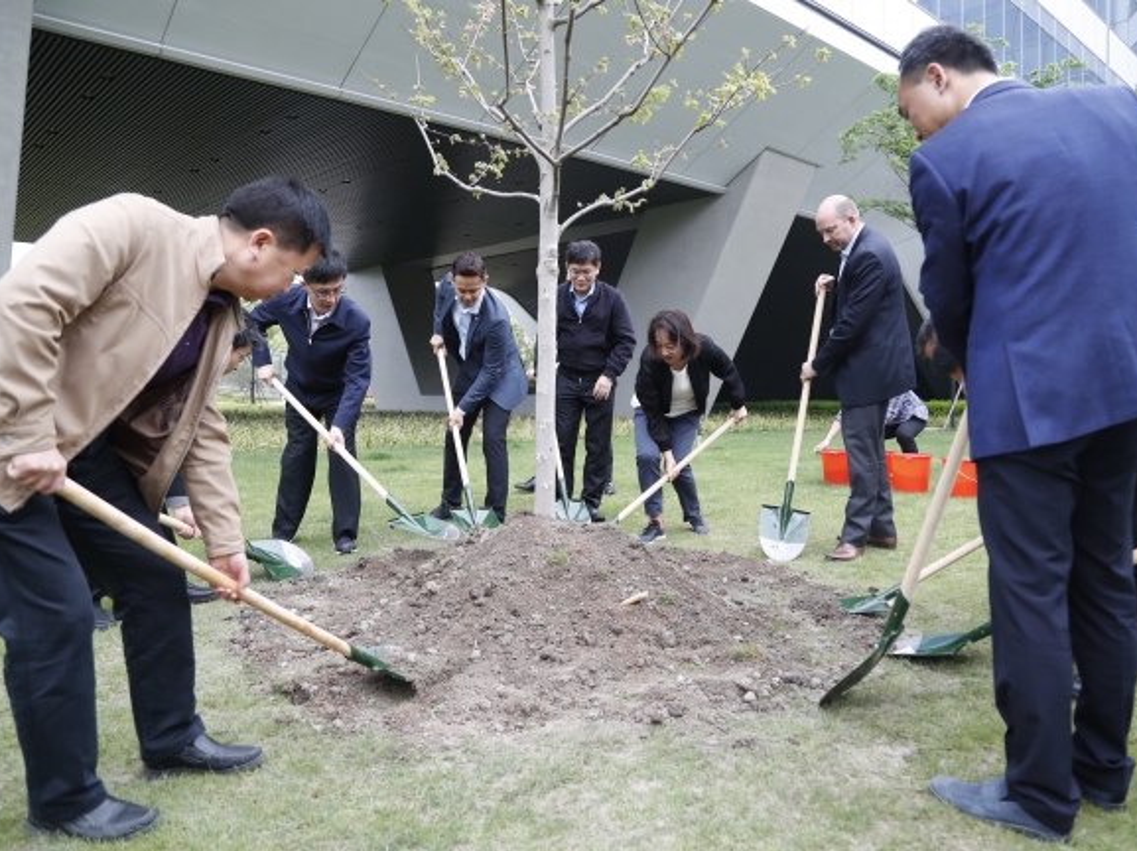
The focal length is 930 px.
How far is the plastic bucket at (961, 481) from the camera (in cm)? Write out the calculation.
Endpoints: (964, 458), (964, 497)
Real size ≈ 30.5 cm
Size in pixels = 497 - 458 = 39 px
Depth = focal length · real size / size in pixels = 930 · 30.5 / 39 = 727.3 cm
